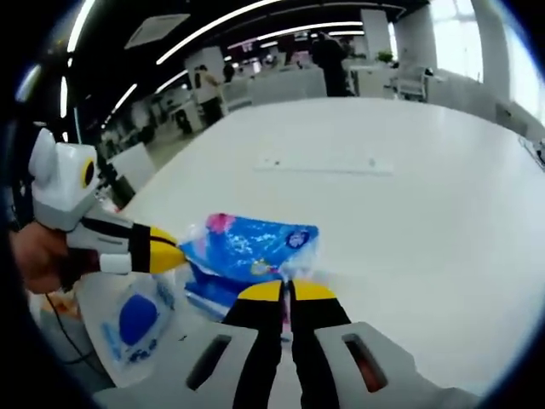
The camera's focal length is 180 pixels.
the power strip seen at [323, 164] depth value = 34.3 cm
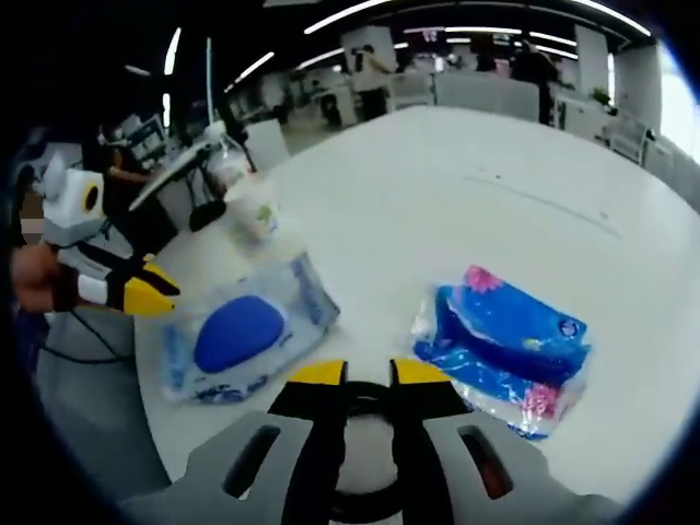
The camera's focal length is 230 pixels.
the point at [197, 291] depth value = 26.1 cm
